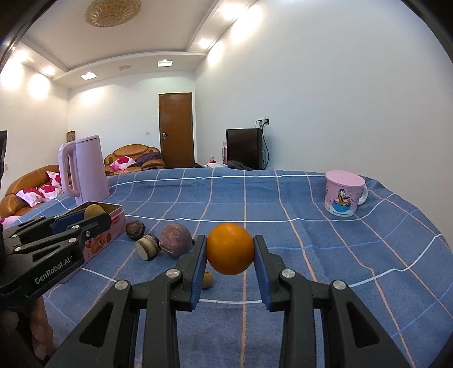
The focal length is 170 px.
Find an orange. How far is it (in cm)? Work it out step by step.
Location: (230, 248)
Edge pixels: (230, 222), (230, 275)
Apparent size = 275 - 222 = 53 px
Real size ~ 3.5 cm
Distance from the camera = focal length * real size / apparent size = 170 * 3.5 / 53 = 11.2 cm
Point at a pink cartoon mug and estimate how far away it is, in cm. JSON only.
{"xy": [346, 190], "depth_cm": 30.9}
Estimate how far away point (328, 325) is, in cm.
4.8
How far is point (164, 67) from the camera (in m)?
3.23
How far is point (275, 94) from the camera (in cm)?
145.5
